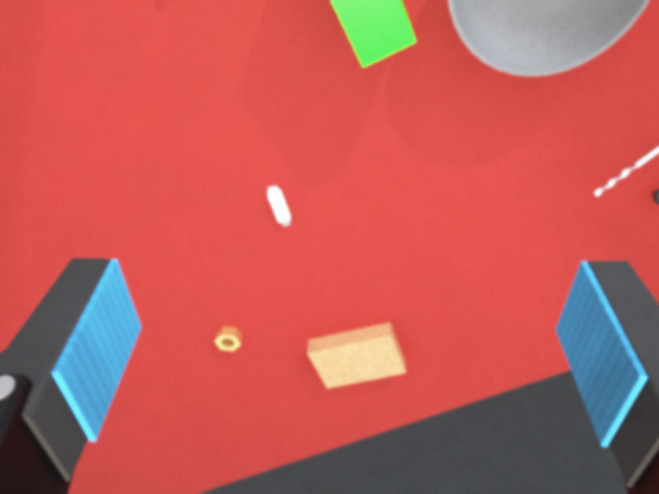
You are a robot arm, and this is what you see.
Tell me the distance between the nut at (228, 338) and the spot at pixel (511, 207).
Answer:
34.2 cm
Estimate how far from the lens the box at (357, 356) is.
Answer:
61.8 cm
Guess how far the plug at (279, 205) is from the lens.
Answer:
50.2 cm
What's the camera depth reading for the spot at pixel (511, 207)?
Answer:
50.9 cm
